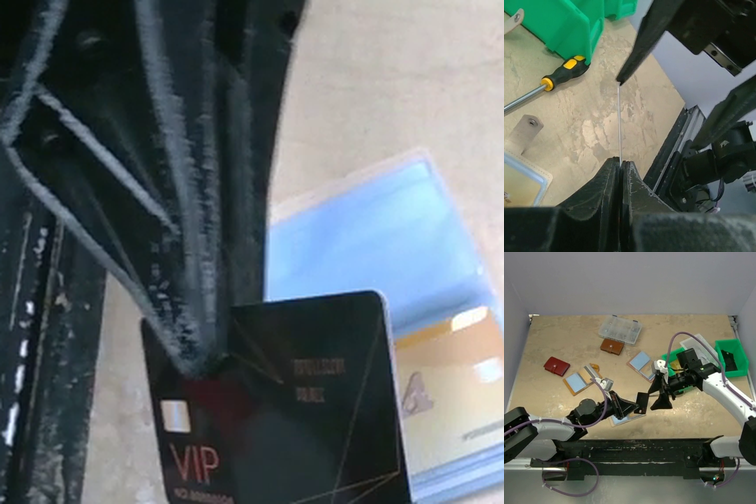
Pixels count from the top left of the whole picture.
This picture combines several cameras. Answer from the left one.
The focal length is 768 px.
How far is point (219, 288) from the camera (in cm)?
17.5
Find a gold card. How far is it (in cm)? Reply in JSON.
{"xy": [469, 398], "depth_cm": 28.7}
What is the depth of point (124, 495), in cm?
32.4
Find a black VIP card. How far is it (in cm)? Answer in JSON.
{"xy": [284, 434], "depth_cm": 17.6}
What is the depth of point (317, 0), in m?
0.386
